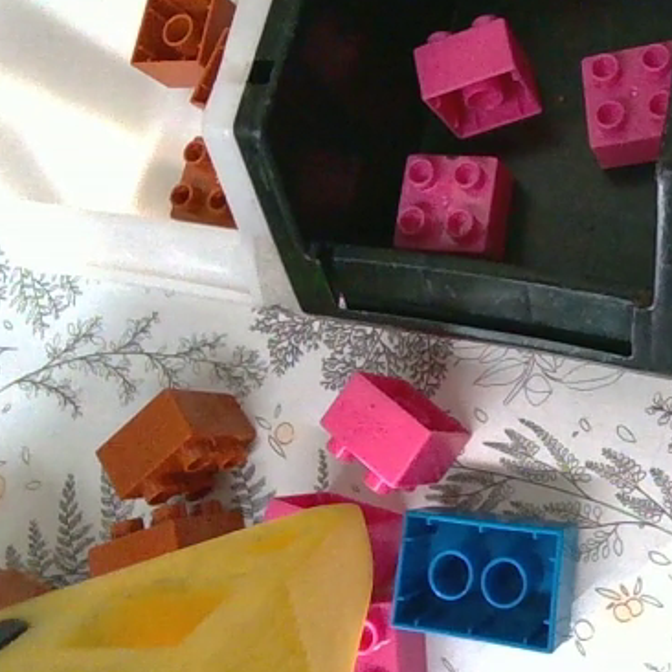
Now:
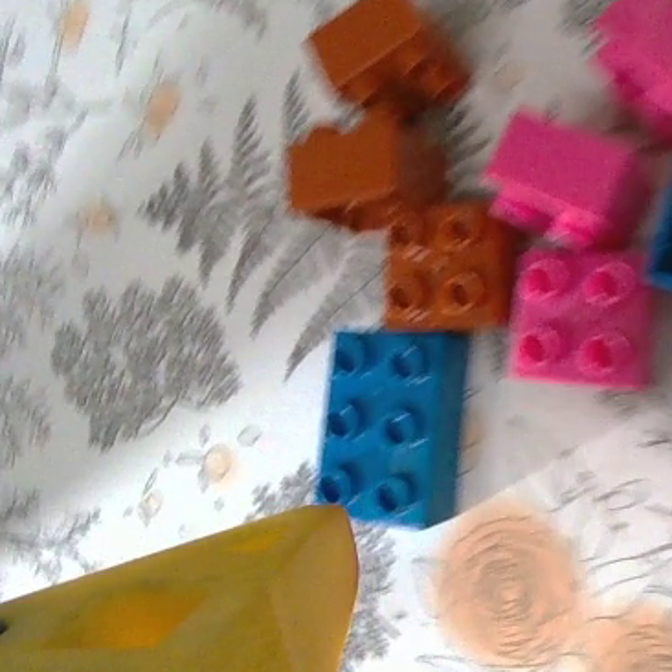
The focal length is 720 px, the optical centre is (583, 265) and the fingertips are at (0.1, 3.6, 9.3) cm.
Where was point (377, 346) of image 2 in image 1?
out of view
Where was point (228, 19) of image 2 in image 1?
[46, 400]
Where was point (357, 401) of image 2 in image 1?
out of view
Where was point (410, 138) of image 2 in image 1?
[202, 509]
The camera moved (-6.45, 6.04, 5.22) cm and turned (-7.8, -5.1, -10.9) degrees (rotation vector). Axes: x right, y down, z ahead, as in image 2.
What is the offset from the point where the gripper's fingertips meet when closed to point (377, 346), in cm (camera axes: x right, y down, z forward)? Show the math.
Same point in image 1: out of view, so can't triangulate
Estimated depth ≈ 18.3 cm
Right of the camera = (x − centre x) × depth ÷ focal length = (377 − 583) × 18.3 ÷ 720 = -5.2 cm
Down from the camera = (y − centre y) × depth ÷ focal length = (346 − 265) × 18.3 ÷ 720 = 2.1 cm
From the fingertips = (right, down, depth) − fingertips = (-5.2, 2.1, 18.3) − (0.1, 3.6, 9.3) = (-5.3, -1.5, 9.0) cm
Between the fingers? no
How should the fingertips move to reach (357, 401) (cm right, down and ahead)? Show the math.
Same point in image 1: out of view, so can't triangulate
Estimated depth ≈ 18.2 cm
Right of the camera = (x − centre x) × depth ÷ focal length = (357 − 583) × 18.2 ÷ 720 = -5.7 cm
Down from the camera = (y − centre y) × depth ÷ focal length = (401 − 265) × 18.2 ÷ 720 = 3.4 cm
From the fingertips = (right, down, depth) − fingertips = (-5.7, 3.4, 18.2) − (0.1, 3.6, 9.3) = (-5.8, -0.2, 8.9) cm
Between the fingers? no
